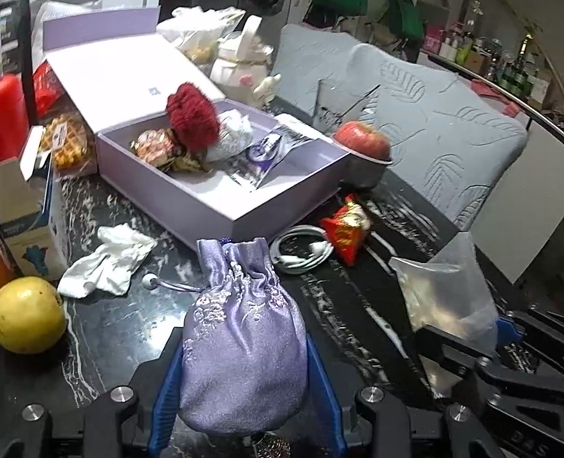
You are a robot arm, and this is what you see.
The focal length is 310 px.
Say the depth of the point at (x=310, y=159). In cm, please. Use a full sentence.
The range from the camera to the point at (x=310, y=159) is 41.6 centimeters.
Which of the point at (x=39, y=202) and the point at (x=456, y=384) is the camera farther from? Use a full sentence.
Of the point at (x=39, y=202) and the point at (x=456, y=384), the camera is farther from the point at (x=39, y=202).
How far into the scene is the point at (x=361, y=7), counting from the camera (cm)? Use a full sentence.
The range from the camera to the point at (x=361, y=7) is 167.2 centimeters.
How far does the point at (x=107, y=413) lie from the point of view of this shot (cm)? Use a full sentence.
The point at (x=107, y=413) has a depth from the camera of 5.9 centimeters.
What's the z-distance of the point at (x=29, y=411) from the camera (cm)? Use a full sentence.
From where the picture was taken, the point at (x=29, y=411) is about 5.0 centimeters away.
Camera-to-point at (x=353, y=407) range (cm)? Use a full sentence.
The depth of the point at (x=353, y=407) is 7.3 centimeters.
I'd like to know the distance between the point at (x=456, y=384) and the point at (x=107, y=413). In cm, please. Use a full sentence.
The segment joining the point at (x=456, y=384) and the point at (x=107, y=413) has a length of 17.0 centimeters.
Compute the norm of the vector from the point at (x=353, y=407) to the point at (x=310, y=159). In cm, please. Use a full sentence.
A string stretched from the point at (x=353, y=407) to the point at (x=310, y=159) would measure 37.3 centimeters.
